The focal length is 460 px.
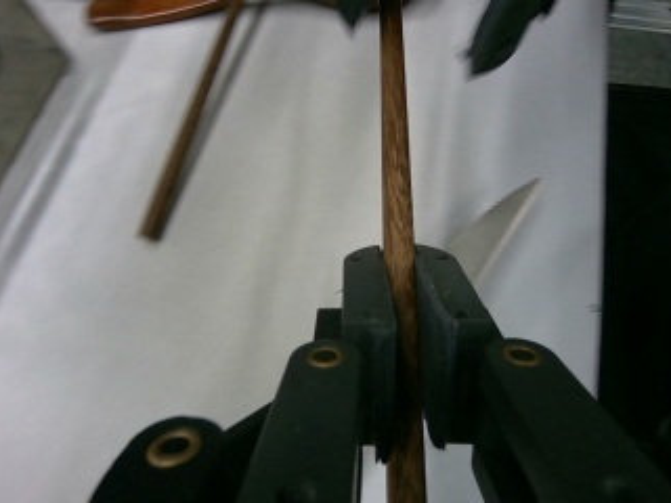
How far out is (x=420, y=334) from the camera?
8.7 cm

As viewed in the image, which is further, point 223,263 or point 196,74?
point 196,74

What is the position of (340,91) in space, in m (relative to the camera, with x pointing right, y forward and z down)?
(0.003, 0.219, -0.077)

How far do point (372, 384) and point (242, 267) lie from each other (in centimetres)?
12.4

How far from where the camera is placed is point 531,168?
196 mm

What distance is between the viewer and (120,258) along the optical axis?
0.20m

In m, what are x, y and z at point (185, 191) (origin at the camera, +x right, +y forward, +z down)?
(-0.066, 0.204, -0.026)

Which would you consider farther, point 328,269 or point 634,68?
point 634,68

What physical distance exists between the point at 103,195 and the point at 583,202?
209mm

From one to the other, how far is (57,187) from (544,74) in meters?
0.23

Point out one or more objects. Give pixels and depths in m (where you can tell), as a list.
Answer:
- knife blade (495,225): 0.159 m
- thin wooden chopstick (397,158)

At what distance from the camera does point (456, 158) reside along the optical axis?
7.89 inches

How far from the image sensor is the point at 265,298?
7.22 inches

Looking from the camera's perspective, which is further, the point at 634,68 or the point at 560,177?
the point at 634,68

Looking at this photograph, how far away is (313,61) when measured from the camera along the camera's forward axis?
227 mm

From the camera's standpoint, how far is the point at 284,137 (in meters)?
0.21

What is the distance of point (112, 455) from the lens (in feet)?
0.55

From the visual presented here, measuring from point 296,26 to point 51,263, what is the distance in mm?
162
